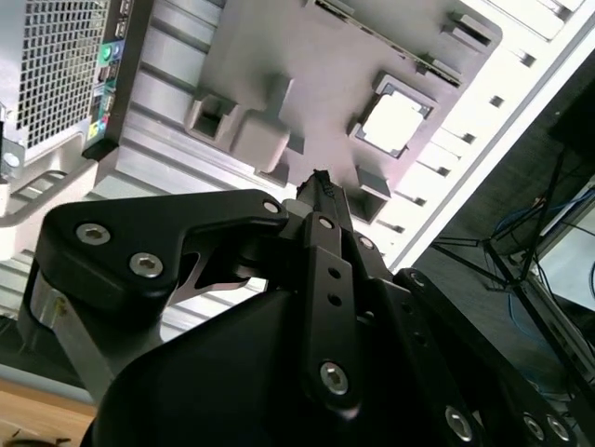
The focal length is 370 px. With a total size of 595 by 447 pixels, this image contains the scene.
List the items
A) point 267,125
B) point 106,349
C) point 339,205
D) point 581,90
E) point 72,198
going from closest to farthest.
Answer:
point 106,349 < point 339,205 < point 267,125 < point 72,198 < point 581,90

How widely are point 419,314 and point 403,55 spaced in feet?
0.929

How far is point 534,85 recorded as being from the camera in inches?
13.00

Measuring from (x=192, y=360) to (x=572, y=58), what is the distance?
396 mm

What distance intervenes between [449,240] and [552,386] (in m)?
1.201

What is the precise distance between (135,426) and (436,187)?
0.382 meters

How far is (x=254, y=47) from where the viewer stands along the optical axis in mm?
317

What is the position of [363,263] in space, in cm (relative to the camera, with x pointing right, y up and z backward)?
(2.1, -1.3, -11.4)

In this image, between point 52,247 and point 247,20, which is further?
point 247,20

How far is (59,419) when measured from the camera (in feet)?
2.814

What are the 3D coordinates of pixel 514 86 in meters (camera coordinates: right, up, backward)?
(0.198, 0.122, -0.331)

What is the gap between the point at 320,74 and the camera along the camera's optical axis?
326 millimetres

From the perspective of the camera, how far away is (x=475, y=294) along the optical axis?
1.552 meters

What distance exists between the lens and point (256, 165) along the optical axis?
8.78 inches

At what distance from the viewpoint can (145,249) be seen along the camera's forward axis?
0.078 meters

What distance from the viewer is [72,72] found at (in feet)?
0.819

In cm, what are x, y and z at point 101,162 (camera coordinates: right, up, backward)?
(-17.7, 5.3, -33.3)

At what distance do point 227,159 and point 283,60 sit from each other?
0.113 metres

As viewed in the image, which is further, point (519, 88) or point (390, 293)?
point (519, 88)

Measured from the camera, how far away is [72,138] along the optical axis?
29.2 centimetres

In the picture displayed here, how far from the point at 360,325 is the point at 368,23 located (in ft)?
0.943

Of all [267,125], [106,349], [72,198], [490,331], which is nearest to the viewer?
[106,349]

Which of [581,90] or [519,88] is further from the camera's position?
[581,90]
